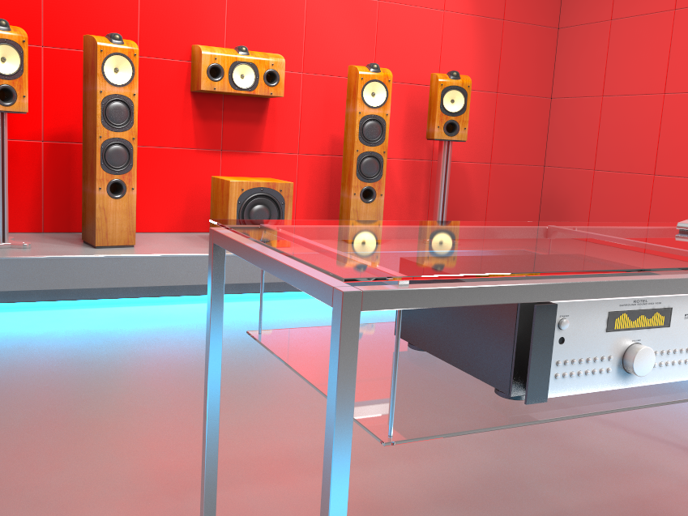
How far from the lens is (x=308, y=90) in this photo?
4478 mm

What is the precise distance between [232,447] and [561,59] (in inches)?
167

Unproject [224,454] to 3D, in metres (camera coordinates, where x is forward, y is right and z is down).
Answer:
(1.92, -0.32, 0.52)

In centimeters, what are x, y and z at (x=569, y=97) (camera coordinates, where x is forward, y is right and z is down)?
(517, 161, -115)

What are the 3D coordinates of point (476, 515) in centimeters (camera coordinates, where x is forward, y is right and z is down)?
(169, 31, 60)

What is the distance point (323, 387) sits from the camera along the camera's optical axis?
1068mm

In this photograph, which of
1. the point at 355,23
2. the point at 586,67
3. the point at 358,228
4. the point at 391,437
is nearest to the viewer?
the point at 391,437

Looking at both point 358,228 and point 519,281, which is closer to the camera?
point 519,281

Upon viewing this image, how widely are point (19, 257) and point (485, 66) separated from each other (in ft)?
10.9

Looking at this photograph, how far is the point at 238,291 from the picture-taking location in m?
3.87

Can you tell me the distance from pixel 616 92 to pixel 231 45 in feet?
8.33

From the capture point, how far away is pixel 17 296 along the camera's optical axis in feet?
11.1

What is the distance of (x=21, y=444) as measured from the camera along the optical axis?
1897mm

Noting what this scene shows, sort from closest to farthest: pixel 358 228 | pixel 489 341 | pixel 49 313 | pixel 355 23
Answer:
pixel 489 341
pixel 358 228
pixel 49 313
pixel 355 23

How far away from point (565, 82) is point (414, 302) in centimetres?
479

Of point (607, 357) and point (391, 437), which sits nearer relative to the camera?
point (391, 437)

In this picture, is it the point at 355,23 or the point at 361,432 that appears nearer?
the point at 361,432

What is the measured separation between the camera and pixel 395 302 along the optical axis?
2.77 feet

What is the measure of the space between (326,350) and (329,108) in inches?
137

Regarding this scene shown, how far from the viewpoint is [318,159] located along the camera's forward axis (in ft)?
15.1

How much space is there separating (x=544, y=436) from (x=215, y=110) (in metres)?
2.84

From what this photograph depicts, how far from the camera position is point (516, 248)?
1153 mm

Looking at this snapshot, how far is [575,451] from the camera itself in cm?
209
